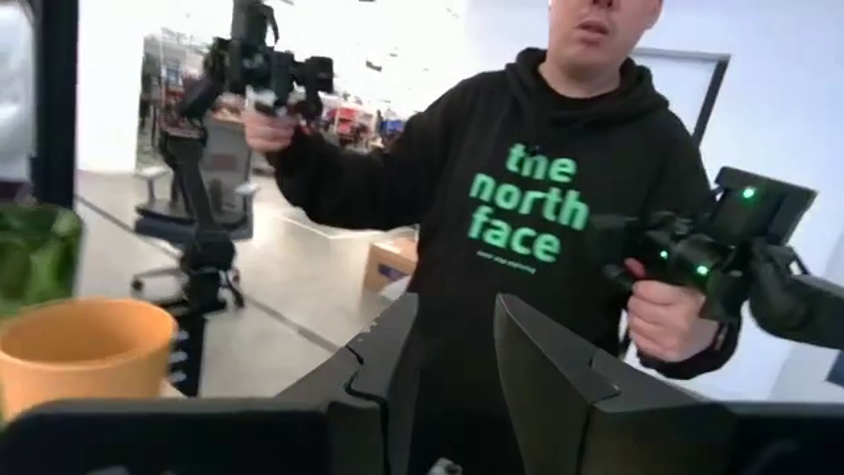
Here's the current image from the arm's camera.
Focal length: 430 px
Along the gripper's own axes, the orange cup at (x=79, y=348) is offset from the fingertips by 23.4 cm left, 10.3 cm down and 13.5 cm forward.
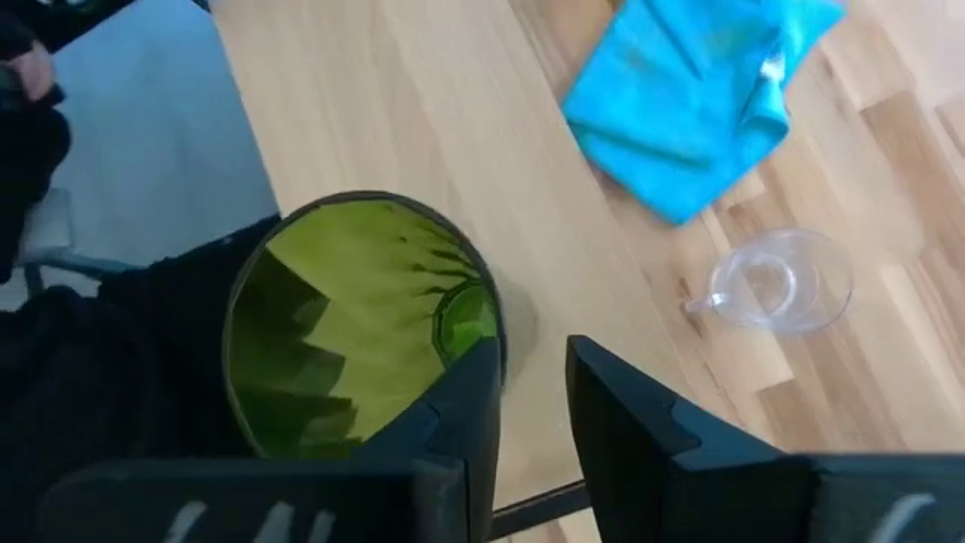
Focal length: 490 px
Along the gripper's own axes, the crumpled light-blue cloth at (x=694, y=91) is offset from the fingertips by 15.9 cm right, 5.6 cm up and 34.3 cm forward.
